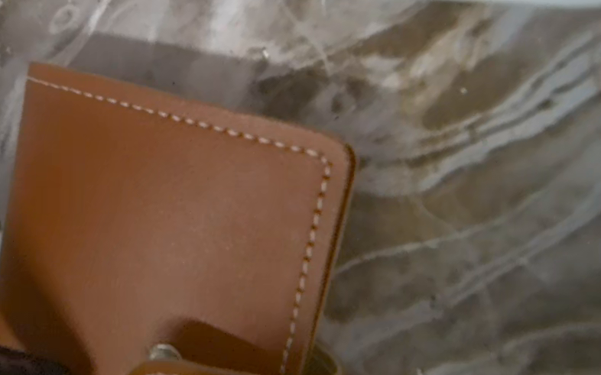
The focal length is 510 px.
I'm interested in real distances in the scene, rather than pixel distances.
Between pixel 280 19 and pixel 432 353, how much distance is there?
0.240ft

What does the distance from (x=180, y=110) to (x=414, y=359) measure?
0.068 meters

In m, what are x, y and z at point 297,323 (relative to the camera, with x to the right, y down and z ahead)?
(-0.002, 0.023, 0.098)

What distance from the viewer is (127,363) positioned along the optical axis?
10.6 centimetres

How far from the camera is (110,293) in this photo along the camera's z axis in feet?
0.347

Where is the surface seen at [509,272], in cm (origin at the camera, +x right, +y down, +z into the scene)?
(3.9, 1.5, 11.2)

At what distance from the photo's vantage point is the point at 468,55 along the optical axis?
10.9 cm

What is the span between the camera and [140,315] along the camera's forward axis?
0.104 metres

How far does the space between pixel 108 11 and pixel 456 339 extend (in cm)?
10.3

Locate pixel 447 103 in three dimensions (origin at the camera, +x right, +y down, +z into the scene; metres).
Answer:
(0.028, -0.016, 0.110)

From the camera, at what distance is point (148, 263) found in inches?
4.04

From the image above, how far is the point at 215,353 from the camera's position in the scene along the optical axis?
0.334ft

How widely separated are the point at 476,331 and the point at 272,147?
0.180 ft

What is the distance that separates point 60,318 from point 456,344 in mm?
84

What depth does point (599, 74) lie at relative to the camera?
10.7cm

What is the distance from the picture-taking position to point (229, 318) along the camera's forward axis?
0.100 metres

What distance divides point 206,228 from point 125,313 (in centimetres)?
2.6

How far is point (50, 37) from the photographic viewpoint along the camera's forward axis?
0.120 metres
